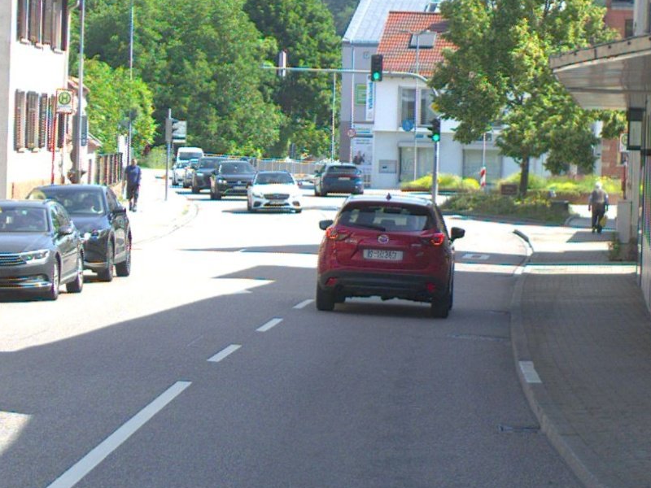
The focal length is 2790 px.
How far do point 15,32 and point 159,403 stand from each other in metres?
35.3

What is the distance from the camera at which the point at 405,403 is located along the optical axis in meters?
23.1

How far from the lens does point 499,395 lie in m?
24.7

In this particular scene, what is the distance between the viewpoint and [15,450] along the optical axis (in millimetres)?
16895

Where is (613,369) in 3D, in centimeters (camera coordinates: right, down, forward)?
(276, 119, 2682)

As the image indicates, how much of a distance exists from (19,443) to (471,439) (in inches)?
153

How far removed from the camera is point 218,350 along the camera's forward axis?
2870 cm

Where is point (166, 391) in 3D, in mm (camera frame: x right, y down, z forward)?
(-1289, 1192, 22611)

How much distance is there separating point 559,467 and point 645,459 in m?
0.67

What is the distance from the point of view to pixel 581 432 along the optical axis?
21009 millimetres

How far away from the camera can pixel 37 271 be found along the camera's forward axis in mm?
39318

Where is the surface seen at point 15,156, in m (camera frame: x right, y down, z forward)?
(-6.40, -1.80, 57.51)

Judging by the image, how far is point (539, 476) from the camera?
17.8 meters

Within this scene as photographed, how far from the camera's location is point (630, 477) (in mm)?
16612

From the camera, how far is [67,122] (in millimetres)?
65005
